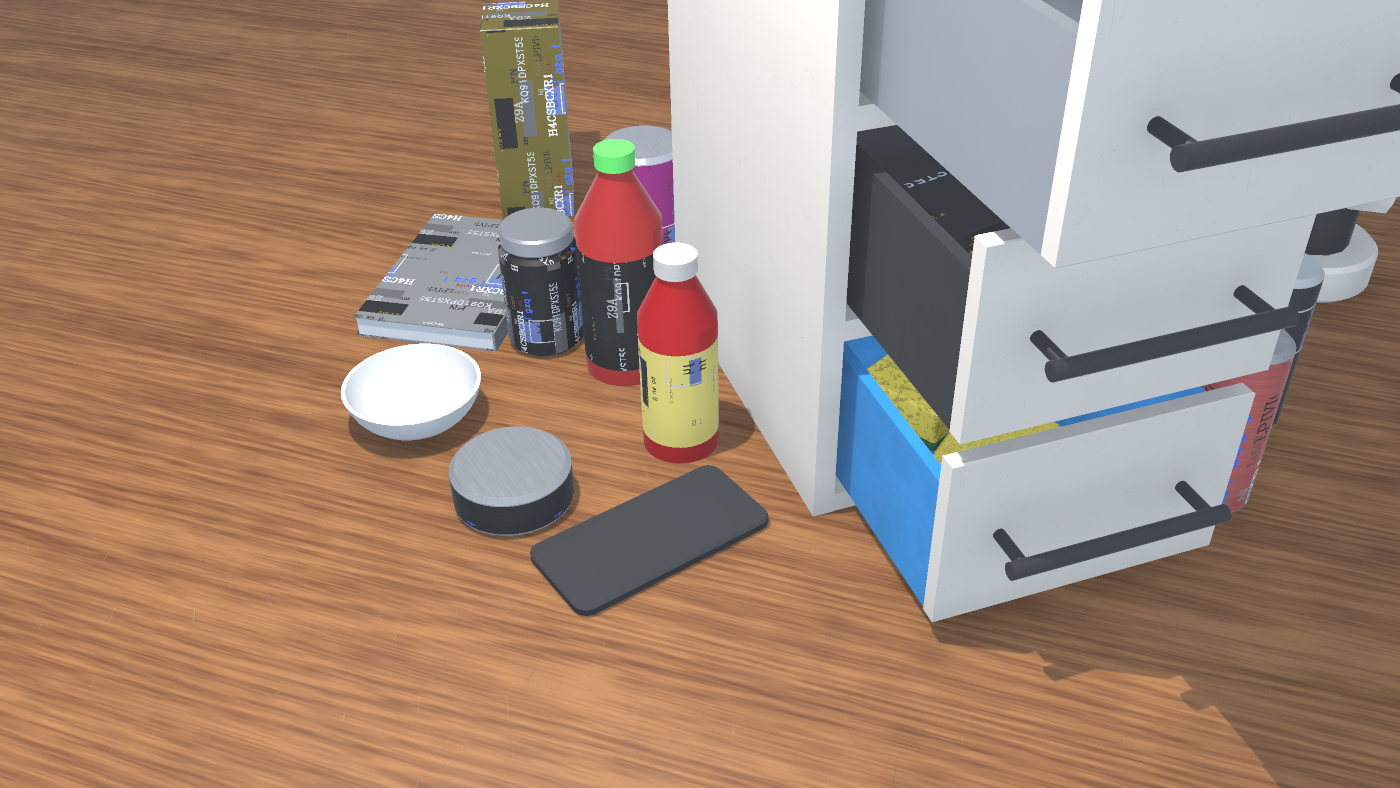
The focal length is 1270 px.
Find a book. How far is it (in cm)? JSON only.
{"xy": [442, 288], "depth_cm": 109.5}
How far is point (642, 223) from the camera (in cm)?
93.5
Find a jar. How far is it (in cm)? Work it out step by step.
Pixel: (540, 281)
Opposite edges: (533, 208), (546, 355)
Span in the image = √((546 − 533)² + (355 − 208)²) = 148 px
True span ≈ 11.9 cm
Depth = focal length × true span ÷ span in the image = 1270 × 11.9 ÷ 148 = 102.1 cm
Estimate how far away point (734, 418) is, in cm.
97.4
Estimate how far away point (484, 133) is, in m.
1.385
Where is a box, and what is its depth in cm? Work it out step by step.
Pixel: (528, 105)
Opposite edges: (490, 113), (566, 106)
Span in the image = √((566 − 490)² + (113 − 106)²) = 76 px
True span ≈ 6.9 cm
Depth = focal length × true span ÷ span in the image = 1270 × 6.9 ÷ 76 = 115.3 cm
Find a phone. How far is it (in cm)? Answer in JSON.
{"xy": [647, 539], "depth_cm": 85.6}
